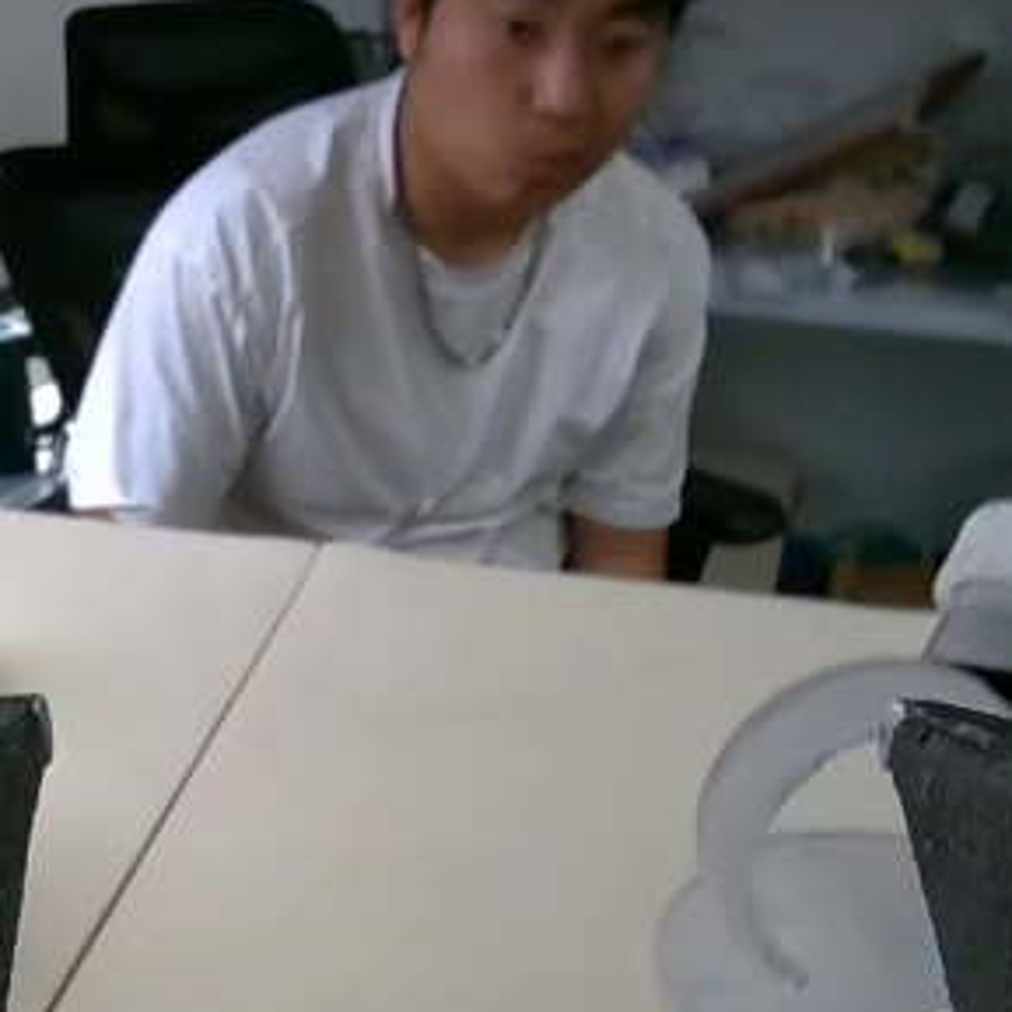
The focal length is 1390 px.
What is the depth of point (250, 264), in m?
0.933
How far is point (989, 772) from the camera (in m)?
0.090
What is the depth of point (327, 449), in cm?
98.3
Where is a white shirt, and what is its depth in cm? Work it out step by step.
Position in the image: (274, 390)
Edges: (128, 282), (702, 351)
Apparent size = √((702 - 128)² + (351 - 282)²) = 578 px
Real size ≈ 41.1 cm
Depth = focal length · real size / apparent size = 1390 · 41.1 / 578 = 98.8 cm
